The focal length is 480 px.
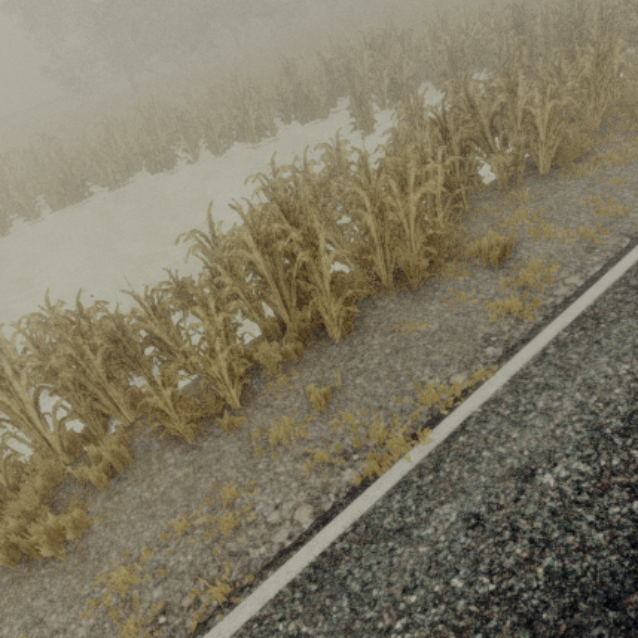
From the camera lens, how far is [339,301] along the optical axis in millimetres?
6182

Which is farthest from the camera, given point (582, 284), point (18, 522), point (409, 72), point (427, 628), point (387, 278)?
point (409, 72)

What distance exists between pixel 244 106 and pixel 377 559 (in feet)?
52.8

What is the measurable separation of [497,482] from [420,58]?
17876 millimetres

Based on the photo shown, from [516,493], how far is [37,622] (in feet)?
14.9

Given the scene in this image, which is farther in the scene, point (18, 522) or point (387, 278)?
point (387, 278)

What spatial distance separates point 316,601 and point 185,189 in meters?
15.2

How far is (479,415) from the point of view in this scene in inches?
190

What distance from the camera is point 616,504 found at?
3743mm

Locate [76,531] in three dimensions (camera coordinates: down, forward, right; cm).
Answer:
(228, 476, -259)

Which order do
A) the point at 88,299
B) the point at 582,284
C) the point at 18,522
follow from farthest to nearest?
the point at 88,299 → the point at 582,284 → the point at 18,522

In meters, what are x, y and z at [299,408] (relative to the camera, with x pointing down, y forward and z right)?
(1.10, 5.70, -0.24)

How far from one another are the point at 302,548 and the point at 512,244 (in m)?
5.27

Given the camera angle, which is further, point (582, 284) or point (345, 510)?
point (582, 284)

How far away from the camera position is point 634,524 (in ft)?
11.8

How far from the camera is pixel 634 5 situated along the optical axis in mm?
13291

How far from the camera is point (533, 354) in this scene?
538 centimetres

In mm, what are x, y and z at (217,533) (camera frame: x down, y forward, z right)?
(2139, 4512, -1009)

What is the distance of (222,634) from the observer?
141 inches

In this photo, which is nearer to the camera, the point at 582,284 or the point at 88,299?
the point at 582,284

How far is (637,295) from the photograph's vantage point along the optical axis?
5776 mm

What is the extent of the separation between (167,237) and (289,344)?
858 centimetres

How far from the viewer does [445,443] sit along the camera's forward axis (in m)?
4.63
